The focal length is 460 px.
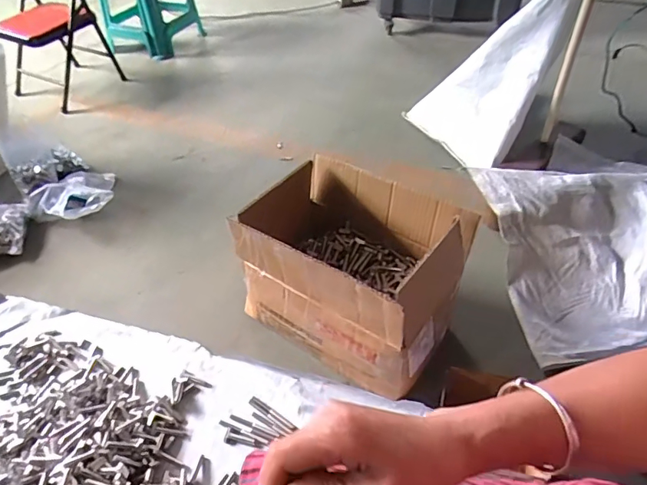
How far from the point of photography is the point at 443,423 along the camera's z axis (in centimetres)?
28.9

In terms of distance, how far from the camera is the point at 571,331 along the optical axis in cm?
90.4

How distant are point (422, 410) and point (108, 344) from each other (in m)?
0.617

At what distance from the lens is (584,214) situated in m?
1.069

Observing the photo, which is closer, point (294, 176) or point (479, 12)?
point (294, 176)

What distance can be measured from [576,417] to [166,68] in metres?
2.096

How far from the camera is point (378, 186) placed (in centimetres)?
85.9

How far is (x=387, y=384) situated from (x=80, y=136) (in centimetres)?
151.7

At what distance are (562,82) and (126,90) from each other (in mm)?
1498

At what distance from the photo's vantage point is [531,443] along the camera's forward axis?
0.301 m

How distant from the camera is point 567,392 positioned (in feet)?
1.070

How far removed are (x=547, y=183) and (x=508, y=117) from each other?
1.277 feet

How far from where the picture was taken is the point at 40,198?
122.4cm

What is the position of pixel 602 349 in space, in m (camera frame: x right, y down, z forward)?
(0.491, 0.190, 0.864)

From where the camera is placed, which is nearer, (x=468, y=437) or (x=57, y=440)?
(x=468, y=437)

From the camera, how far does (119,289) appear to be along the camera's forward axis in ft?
3.244

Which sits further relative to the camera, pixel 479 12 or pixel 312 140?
pixel 479 12

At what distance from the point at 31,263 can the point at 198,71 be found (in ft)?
3.508

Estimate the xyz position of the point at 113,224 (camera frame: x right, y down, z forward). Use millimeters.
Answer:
(-579, -50, 1232)

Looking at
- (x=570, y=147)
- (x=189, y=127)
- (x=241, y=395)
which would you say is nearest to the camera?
(x=241, y=395)

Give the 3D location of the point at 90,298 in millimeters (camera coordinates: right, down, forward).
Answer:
(-504, 122, 967)

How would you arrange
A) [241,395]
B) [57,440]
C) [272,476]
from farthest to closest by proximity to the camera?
[241,395], [57,440], [272,476]

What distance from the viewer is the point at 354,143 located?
1562mm
